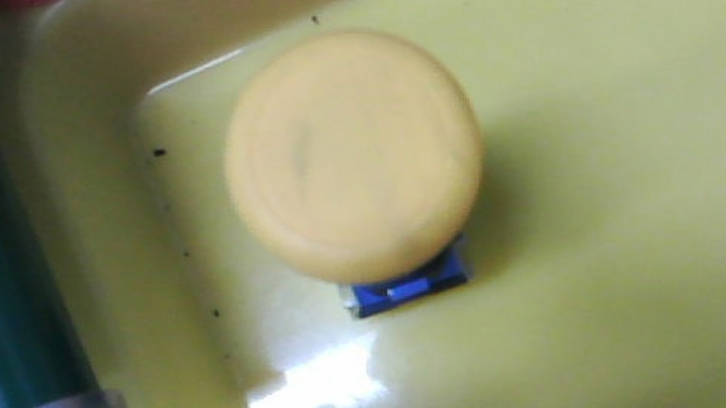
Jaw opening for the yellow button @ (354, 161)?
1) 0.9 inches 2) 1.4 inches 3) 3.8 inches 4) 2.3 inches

2)

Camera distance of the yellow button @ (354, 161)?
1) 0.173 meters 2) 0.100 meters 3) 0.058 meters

2)

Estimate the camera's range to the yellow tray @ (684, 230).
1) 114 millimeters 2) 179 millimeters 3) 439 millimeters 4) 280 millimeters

2)

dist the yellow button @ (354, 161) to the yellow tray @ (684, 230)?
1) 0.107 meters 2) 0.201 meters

1)

